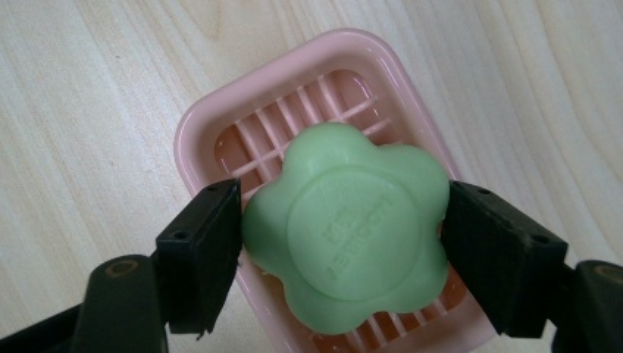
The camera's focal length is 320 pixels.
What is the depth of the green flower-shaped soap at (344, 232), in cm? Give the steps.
True span ≈ 5.0 cm
Opposite edges: (343, 333), (347, 126)
Span in the image = √((347 − 343)² + (333 − 126)²) = 207 px
Distance from the camera = focal length × true span / span in the image = 320 × 5.0 / 207 = 7.7 cm
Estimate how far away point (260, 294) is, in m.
0.110
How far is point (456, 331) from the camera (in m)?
0.114
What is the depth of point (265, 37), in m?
0.140
